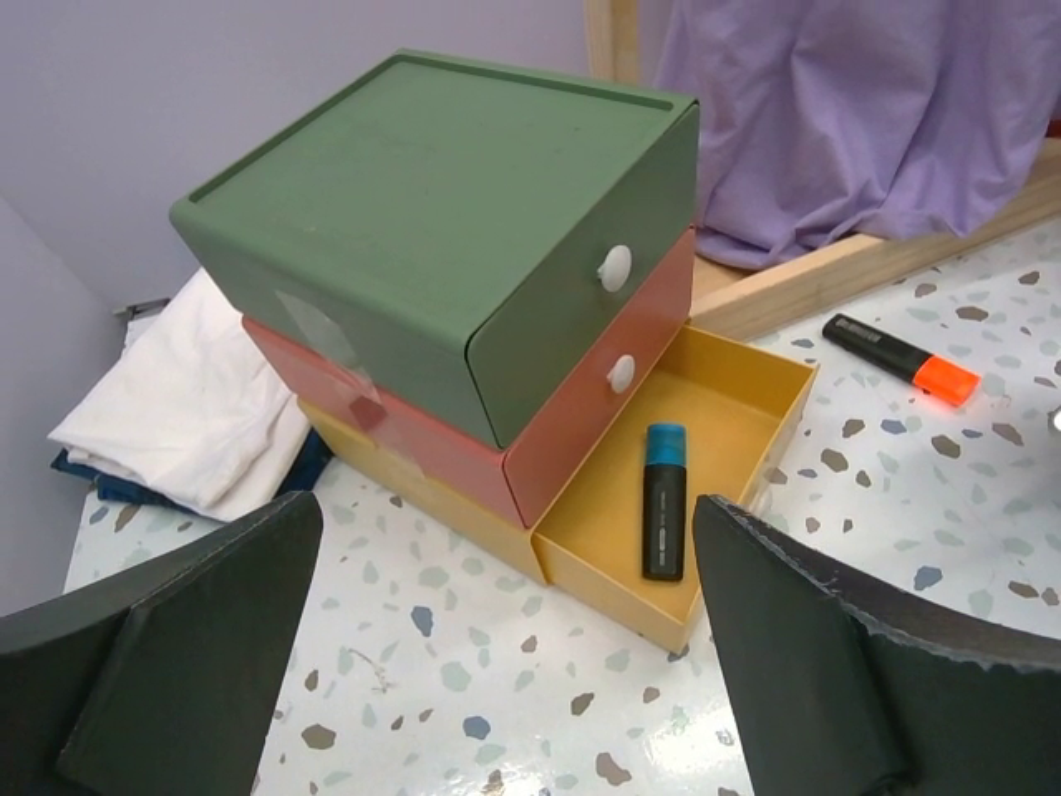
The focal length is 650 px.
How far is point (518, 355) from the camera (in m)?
0.262
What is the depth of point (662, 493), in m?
0.404
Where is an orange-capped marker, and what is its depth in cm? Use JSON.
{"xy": [904, 354], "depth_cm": 44.8}
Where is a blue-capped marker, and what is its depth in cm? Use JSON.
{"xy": [663, 498], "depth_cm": 40.2}
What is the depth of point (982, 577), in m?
0.361
